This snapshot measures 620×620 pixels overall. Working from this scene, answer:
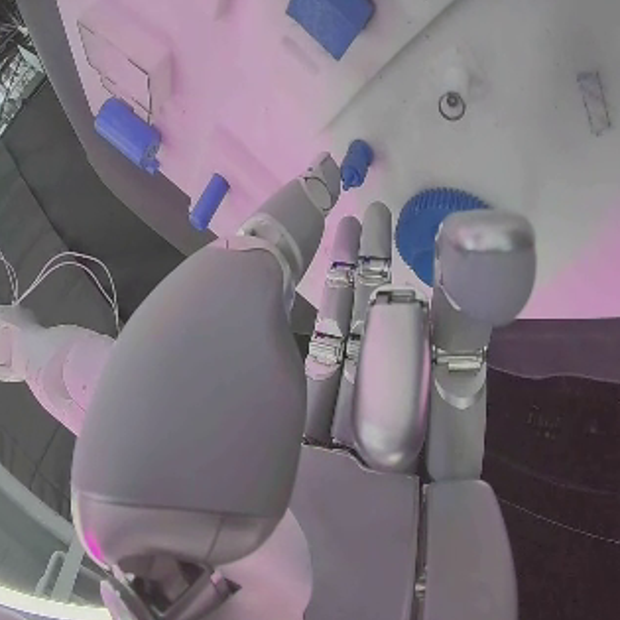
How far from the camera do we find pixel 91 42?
0.321 feet

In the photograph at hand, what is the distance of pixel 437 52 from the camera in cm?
7.2

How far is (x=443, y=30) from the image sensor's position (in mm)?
64

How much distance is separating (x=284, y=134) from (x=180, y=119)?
9.9 cm

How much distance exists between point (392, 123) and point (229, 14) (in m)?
0.086

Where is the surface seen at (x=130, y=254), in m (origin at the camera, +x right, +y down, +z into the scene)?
(-0.724, -0.175, 0.911)

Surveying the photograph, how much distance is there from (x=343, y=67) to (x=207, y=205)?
0.131 meters

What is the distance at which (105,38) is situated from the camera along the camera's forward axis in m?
0.094

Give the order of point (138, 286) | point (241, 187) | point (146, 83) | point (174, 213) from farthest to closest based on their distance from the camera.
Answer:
point (138, 286)
point (174, 213)
point (241, 187)
point (146, 83)

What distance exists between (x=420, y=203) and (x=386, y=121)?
0.040m

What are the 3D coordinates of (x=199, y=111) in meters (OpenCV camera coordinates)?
(-0.075, -0.112, 0.155)

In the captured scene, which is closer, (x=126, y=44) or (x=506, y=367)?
(x=126, y=44)

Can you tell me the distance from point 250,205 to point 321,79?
0.127 meters

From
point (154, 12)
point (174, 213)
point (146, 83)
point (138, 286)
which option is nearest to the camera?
point (154, 12)

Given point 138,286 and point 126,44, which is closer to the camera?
point 126,44

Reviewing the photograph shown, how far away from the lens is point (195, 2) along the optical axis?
0.080m

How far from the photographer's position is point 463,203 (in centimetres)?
11.5

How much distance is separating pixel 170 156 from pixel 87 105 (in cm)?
15.6

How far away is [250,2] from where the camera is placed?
8.0cm

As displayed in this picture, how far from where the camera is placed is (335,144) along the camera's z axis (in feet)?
0.441

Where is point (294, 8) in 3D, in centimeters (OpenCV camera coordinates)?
(-0.3, -7.2, 5.9)

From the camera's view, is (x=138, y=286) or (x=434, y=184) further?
(x=138, y=286)

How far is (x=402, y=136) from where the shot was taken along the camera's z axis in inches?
4.34
